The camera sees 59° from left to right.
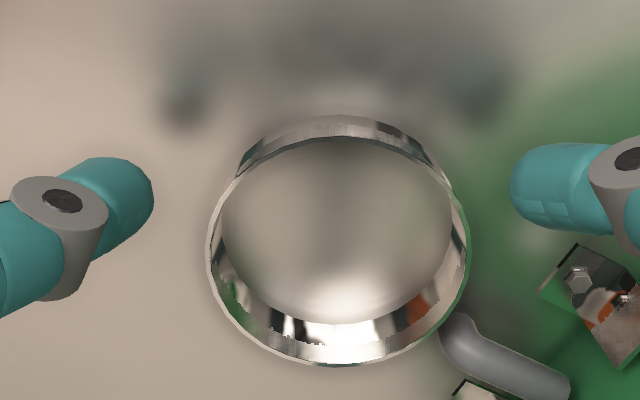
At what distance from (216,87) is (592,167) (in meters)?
0.110

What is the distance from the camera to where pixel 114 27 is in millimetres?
170

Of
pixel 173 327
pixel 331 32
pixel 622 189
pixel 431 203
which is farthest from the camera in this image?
pixel 173 327

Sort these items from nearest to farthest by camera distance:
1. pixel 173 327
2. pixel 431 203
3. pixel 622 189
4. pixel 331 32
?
pixel 622 189
pixel 331 32
pixel 431 203
pixel 173 327

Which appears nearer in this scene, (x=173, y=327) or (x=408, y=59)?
(x=408, y=59)

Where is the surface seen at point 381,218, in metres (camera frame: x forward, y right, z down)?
(0.196, 0.021, 0.006)

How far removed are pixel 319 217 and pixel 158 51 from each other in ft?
0.246

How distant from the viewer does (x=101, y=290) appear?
0.686 ft

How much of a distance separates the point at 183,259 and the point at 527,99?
129 mm

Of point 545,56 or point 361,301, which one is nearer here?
point 545,56

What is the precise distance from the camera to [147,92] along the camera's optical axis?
0.585 ft

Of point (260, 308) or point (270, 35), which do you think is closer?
point (270, 35)

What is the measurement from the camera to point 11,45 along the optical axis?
0.566 ft

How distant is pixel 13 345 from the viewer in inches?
8.66

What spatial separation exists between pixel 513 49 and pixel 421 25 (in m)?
0.029

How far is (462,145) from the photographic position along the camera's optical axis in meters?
0.185

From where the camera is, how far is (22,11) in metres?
0.168

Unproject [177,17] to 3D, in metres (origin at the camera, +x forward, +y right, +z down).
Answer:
(0.169, -0.043, -0.055)

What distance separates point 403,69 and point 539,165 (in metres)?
0.056

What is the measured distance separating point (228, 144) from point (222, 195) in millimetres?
24

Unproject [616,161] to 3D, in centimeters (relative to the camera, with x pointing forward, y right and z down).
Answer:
(12.1, 6.4, -0.8)

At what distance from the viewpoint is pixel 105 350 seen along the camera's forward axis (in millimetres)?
221

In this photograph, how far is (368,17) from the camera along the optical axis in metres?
0.168
